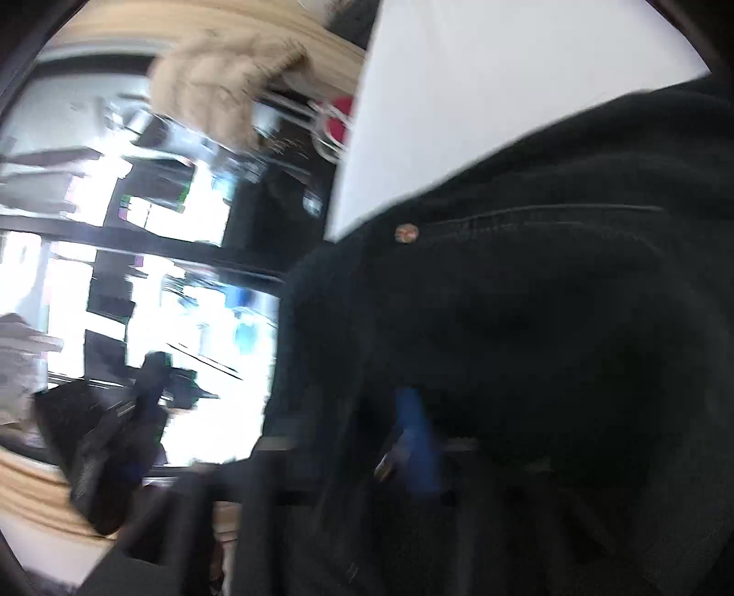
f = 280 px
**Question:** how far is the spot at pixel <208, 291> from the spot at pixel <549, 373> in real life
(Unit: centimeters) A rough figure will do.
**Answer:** 263 cm.

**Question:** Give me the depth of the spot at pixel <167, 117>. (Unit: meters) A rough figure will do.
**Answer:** 0.67 m.

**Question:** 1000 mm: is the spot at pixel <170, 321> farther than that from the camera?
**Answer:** Yes.

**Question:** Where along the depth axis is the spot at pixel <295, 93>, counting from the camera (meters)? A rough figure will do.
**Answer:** 0.95 m.

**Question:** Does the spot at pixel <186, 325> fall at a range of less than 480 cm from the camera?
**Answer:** Yes.

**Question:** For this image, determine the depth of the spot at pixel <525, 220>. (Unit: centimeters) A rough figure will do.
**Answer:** 10 cm.

